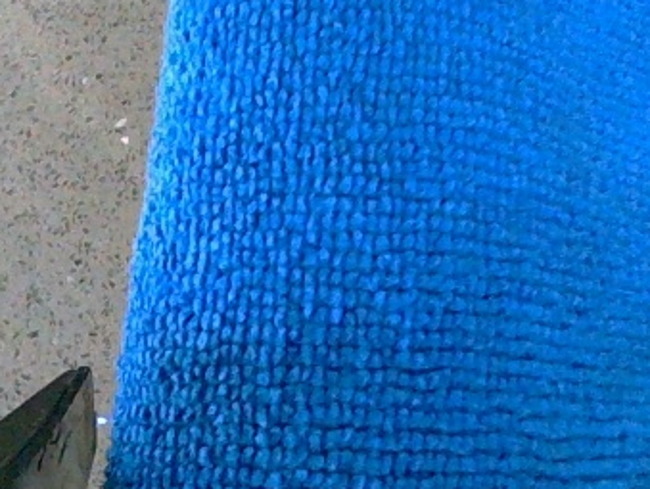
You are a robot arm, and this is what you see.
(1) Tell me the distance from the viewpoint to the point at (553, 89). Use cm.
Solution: It's 10.0 cm away.
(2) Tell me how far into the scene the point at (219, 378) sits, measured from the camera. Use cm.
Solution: About 8.0 cm from the camera.
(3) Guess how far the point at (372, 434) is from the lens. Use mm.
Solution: Roughly 78 mm from the viewpoint.
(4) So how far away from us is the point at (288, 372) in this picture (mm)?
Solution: About 79 mm from the camera.
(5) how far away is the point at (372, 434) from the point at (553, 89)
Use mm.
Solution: The distance is about 52 mm.
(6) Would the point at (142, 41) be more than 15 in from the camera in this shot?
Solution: No
